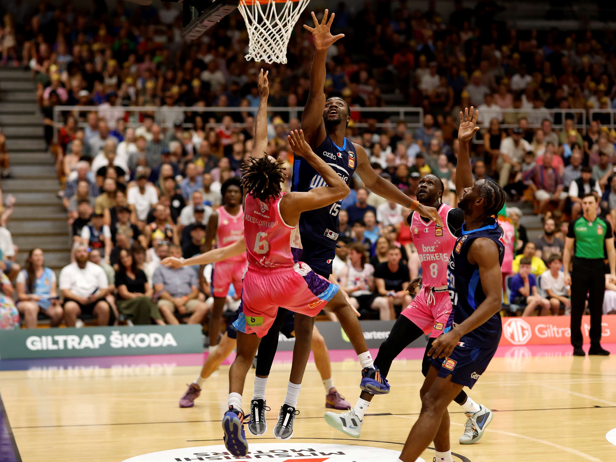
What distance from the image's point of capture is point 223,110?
16.4 meters

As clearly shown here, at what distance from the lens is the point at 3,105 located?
17.2 meters

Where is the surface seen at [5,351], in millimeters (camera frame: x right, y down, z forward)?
(-4272, 1696, 11019)

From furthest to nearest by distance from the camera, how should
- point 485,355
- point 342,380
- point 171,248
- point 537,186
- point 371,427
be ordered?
1. point 537,186
2. point 171,248
3. point 342,380
4. point 371,427
5. point 485,355

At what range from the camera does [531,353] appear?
37.5ft

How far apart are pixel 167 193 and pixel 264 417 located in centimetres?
925

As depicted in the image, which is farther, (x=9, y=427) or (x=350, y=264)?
(x=350, y=264)

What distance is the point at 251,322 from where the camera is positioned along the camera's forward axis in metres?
5.44

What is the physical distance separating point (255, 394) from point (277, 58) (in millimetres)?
3533

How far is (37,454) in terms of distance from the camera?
19.1ft

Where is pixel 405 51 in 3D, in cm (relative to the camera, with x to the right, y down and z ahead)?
(250, -460, 2009)

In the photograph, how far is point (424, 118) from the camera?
17.7 meters

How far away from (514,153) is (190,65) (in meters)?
7.45

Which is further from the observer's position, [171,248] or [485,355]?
[171,248]

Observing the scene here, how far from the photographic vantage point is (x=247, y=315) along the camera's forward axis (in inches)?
214

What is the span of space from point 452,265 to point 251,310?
1440 mm

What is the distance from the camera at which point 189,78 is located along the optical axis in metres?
17.6

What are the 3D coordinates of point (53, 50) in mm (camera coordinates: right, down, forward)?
(-5791, -4094, 17739)

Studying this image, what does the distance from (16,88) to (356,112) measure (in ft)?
25.2

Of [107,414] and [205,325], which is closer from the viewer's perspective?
[107,414]

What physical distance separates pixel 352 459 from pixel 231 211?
494 cm

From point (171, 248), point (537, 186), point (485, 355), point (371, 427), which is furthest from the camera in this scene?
point (537, 186)

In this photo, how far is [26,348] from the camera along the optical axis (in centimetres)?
1110
